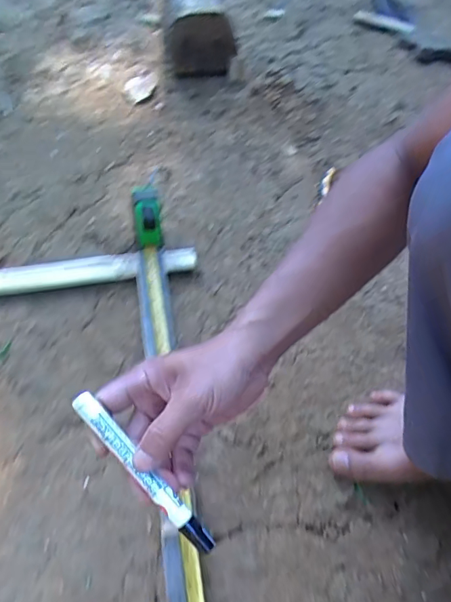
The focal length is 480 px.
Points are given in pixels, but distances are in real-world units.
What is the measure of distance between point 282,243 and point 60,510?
46.8cm

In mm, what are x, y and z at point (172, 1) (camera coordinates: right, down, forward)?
(-99, -555, 913)

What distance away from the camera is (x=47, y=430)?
0.55 meters

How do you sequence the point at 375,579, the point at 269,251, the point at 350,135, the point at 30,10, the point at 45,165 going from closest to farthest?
the point at 375,579 → the point at 269,251 → the point at 45,165 → the point at 350,135 → the point at 30,10

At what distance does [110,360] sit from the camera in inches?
23.79

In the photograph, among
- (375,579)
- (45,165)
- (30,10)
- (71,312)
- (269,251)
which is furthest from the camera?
(30,10)

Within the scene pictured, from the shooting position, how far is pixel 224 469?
0.53 m

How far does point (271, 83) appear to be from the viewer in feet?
3.08

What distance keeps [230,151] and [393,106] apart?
35.3 centimetres

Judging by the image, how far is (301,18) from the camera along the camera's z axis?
3.726 feet

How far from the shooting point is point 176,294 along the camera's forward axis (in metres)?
0.65

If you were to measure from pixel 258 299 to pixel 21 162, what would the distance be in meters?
0.60

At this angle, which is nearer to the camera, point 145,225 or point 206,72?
point 145,225

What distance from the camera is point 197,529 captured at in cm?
32.7

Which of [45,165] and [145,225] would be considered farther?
[45,165]

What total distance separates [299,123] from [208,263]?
0.37m

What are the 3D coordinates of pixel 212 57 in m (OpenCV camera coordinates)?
(-0.026, -0.465, 0.937)

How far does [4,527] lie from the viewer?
0.49 m

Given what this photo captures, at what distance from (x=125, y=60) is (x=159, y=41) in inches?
3.21

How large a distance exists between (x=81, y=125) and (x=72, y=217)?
0.22 m

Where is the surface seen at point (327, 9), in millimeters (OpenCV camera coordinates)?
(243, -691, 1173)

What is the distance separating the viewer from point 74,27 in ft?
3.51

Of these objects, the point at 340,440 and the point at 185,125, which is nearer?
the point at 340,440
